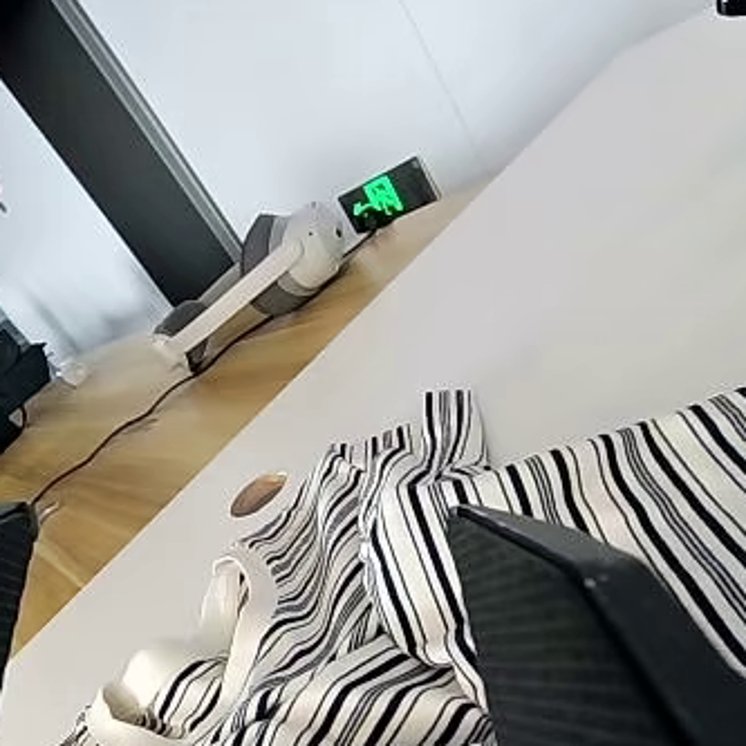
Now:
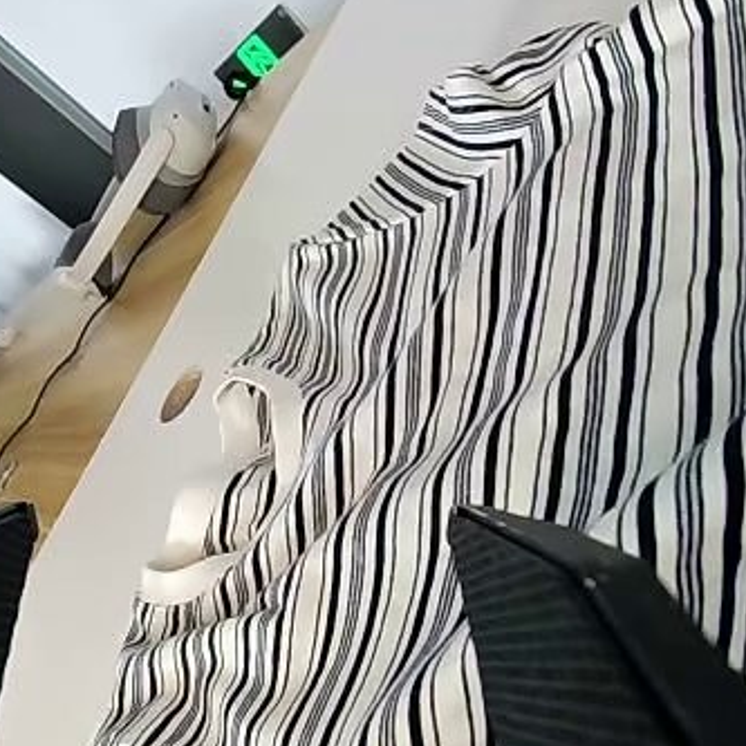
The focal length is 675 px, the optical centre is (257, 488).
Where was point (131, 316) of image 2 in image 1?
[214, 398]
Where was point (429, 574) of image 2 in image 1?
out of view
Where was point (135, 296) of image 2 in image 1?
[224, 380]
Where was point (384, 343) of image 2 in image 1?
hidden
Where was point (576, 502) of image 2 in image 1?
out of view
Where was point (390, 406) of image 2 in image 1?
hidden
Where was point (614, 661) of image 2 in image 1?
on the gripper
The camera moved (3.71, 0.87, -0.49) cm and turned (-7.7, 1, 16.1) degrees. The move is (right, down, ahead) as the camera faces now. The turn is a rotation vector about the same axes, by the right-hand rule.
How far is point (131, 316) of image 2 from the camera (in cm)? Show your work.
Match in image 1: (214, 398)
Lens distortion: small
Without the rotation = (214, 398) rotated by (7.7, -1, -16.1) degrees = (164, 322)
Shift in x = 164 − 131 = 33 px
Pixels from centre = 164 − 257 = -93 px
Depth = (focal length × move right − pixels from centre × move ahead) / shift = (675 × 3.71 − (-93) × (-0.49)) / 33 = (2504.25 − 45.57) / 33 = 2458.68 / 33 = 74.5 cm
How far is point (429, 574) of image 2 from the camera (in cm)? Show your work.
Match in image 1: out of view, so can't triangulate
Estimated depth ≈ 21.0 cm
